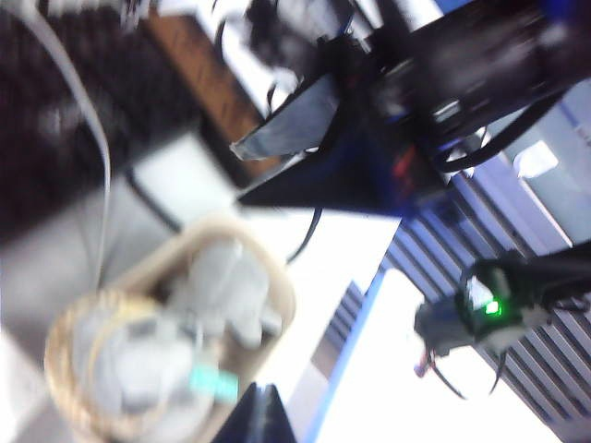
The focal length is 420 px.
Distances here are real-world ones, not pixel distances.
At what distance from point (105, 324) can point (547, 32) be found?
23.2cm

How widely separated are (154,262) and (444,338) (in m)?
0.349

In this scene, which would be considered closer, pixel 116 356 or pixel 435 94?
pixel 435 94

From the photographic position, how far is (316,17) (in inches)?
25.23

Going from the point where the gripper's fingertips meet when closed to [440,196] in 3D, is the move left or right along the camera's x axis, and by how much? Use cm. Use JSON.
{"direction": "right", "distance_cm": 6.6}

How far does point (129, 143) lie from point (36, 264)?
0.110 m

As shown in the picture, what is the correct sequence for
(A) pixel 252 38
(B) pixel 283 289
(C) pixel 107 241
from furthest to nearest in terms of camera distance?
(A) pixel 252 38 → (B) pixel 283 289 → (C) pixel 107 241

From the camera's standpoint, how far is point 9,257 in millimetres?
272

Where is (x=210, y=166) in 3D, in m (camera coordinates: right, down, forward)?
(-0.093, -0.056, 0.417)

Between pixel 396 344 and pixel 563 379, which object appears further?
pixel 563 379

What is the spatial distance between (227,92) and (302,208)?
27.6 centimetres

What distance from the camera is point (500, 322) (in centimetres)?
42.7

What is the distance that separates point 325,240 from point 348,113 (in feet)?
1.001

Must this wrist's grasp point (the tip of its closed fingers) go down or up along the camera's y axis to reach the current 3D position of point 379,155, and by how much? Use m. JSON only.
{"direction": "up", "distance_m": 0.066}

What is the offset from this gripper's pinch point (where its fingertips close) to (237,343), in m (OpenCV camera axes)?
(-0.042, 0.058, 0.236)

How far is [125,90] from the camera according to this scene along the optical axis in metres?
0.343

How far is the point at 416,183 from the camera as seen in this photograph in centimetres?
17.2

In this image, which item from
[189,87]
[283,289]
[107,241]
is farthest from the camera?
[189,87]

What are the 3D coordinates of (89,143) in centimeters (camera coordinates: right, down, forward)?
(-15.8, -5.9, 31.1)

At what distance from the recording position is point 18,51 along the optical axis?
29.3 cm

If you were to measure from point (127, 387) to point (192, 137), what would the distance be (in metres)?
0.273

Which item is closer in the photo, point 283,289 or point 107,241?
point 107,241

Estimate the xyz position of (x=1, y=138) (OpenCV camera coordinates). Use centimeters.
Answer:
(-19.0, -5.3, 26.4)

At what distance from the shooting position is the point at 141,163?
1.195 feet

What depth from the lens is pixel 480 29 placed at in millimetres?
171

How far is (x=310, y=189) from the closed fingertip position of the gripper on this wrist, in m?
0.115

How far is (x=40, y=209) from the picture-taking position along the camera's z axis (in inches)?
10.59
